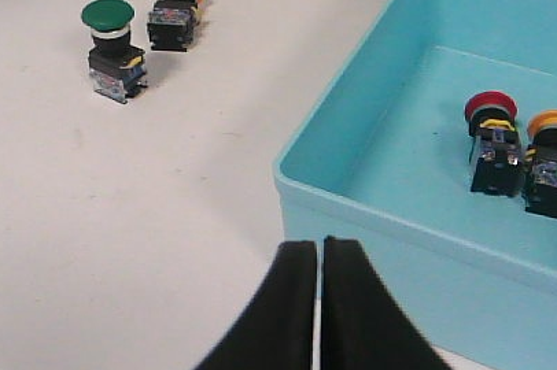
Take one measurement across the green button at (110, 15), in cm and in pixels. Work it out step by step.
Actual size ≈ 3.8 cm
Endpoints: (81, 15), (133, 15)
Apparent size = 133 - 81 = 52 px
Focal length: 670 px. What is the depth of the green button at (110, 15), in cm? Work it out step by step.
Depth = focal length · actual size / apparent size = 670 · 3.8 / 52 = 49.0 cm
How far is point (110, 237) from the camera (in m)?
0.446
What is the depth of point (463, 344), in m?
0.385
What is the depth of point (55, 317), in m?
0.400
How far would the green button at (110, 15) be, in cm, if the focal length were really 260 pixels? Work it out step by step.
Depth = focal length · actual size / apparent size = 260 · 3.8 / 52 = 19.0 cm
